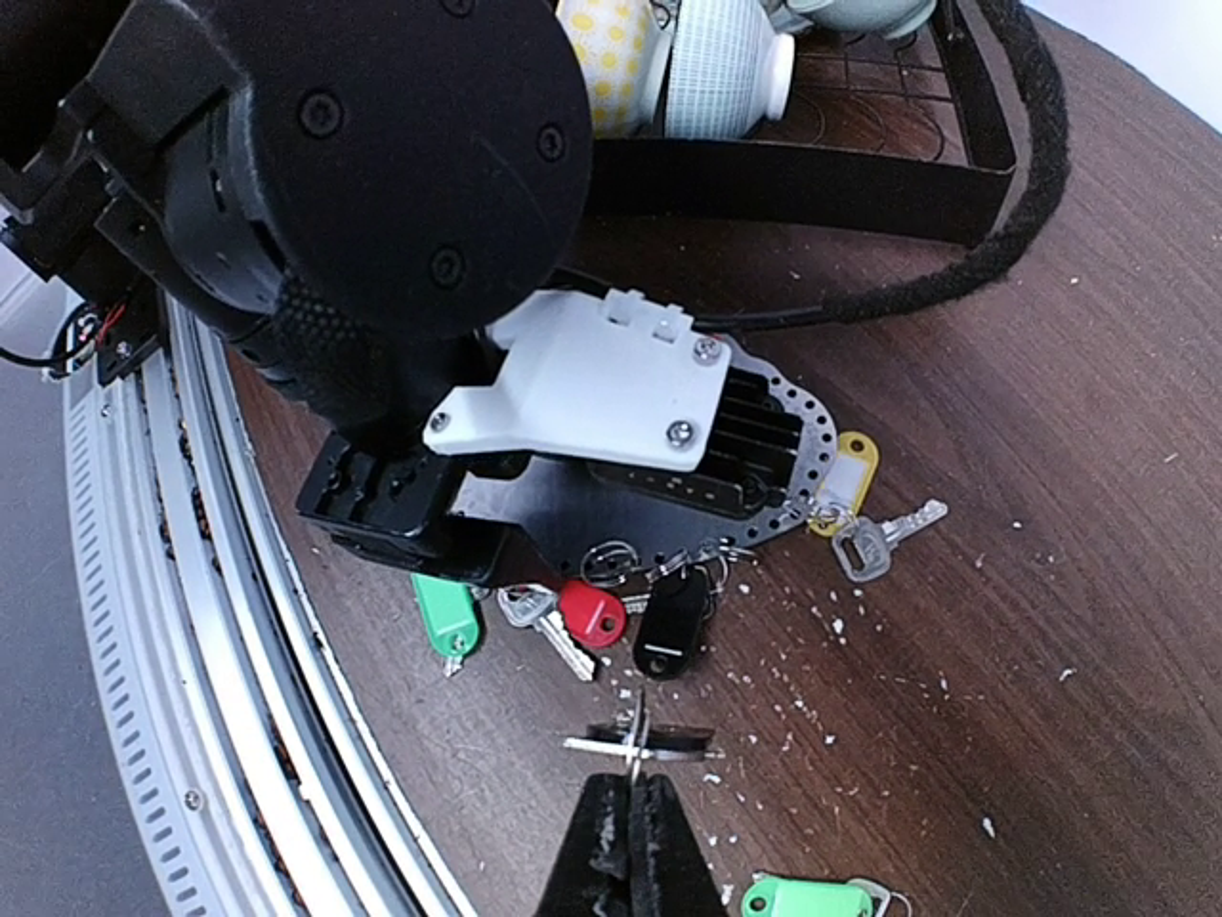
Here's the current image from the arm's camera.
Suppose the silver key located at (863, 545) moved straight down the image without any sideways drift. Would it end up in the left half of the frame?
no
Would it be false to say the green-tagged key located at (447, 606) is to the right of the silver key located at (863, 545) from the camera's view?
yes
